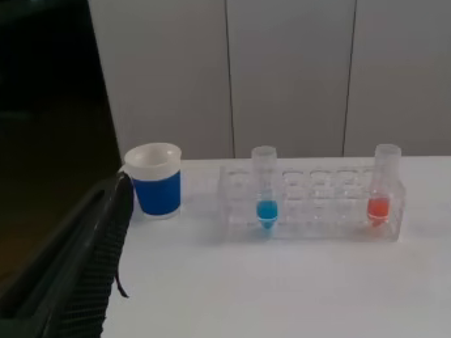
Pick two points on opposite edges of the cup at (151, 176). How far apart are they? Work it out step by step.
Actual span ≈ 10.6 cm
Endpoints: (150, 216), (152, 143)
Span in the image = √((152 − 150)² + (216 − 143)²) = 73 px
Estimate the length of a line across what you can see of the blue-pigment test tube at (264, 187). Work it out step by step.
Actual span ≈ 10.6 cm
Endpoints: (263, 147), (265, 228)
Span in the image = √((265 − 263)² + (228 − 147)²) = 81 px
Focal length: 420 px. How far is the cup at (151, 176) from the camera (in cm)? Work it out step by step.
Distance from the camera = focal length × actual span / span in the image = 420 × 10.6 / 73 = 61.0 cm
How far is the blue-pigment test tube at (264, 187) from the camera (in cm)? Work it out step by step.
Distance from the camera = focal length × actual span / span in the image = 420 × 10.6 / 81 = 55.0 cm
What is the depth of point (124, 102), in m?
1.274
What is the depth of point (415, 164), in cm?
72.3
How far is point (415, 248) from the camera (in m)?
0.540
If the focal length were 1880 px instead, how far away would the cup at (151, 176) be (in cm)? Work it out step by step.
Distance from the camera = focal length × actual span / span in the image = 1880 × 10.6 / 73 = 273.0 cm
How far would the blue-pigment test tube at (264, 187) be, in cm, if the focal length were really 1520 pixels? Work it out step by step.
Distance from the camera = focal length × actual span / span in the image = 1520 × 10.6 / 81 = 198.9 cm
